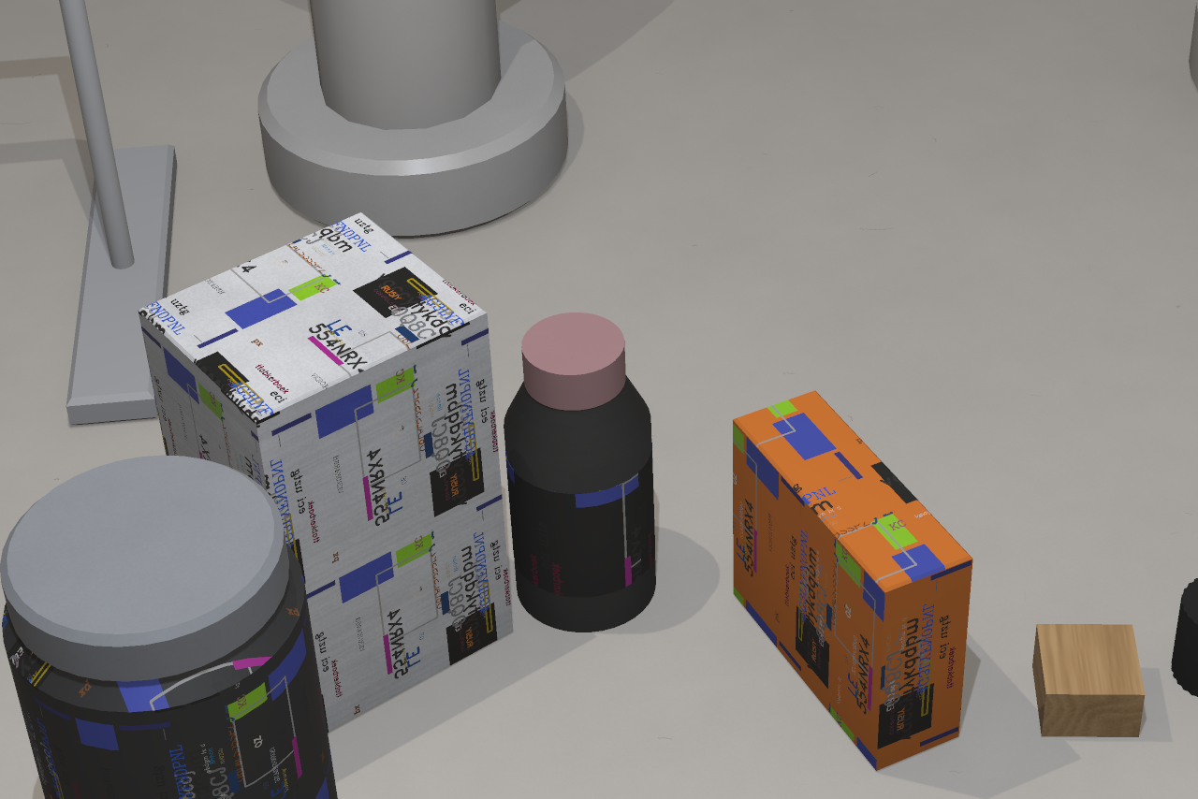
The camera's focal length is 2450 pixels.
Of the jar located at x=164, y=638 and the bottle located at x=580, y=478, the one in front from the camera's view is the jar.
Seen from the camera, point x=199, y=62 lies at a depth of 102.9 cm.
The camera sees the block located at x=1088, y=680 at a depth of 70.6 cm.
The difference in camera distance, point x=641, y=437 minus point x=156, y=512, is 13.9 cm.
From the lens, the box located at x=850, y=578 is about 67.8 cm away.
